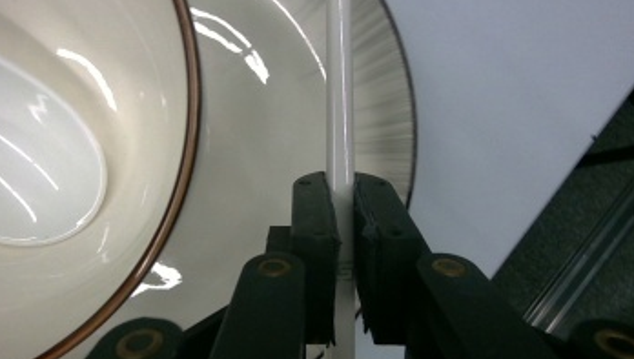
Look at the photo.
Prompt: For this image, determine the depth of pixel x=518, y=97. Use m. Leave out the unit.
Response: 0.172

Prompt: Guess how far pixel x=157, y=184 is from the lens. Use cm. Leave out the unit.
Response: 11.7

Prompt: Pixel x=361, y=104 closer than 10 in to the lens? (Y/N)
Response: Y

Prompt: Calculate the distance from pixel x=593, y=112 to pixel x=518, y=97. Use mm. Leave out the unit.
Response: 39

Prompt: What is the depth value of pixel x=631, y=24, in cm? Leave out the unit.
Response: 18.5

